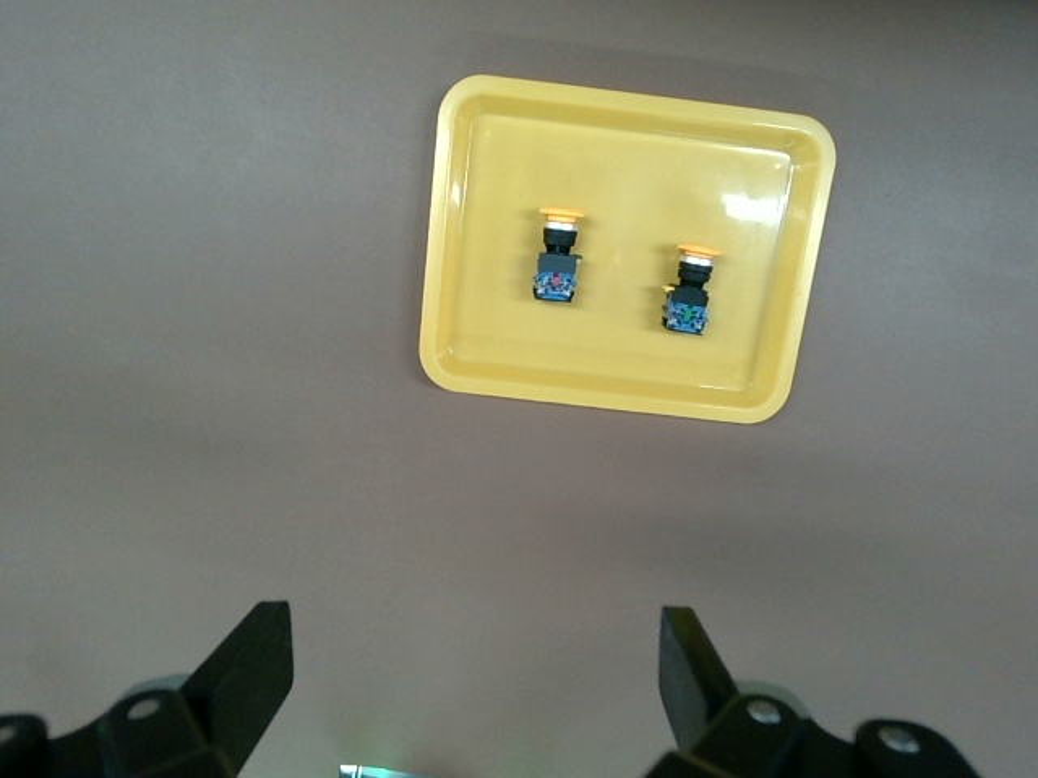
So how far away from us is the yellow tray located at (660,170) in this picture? 549 mm
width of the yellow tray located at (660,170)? 333 mm
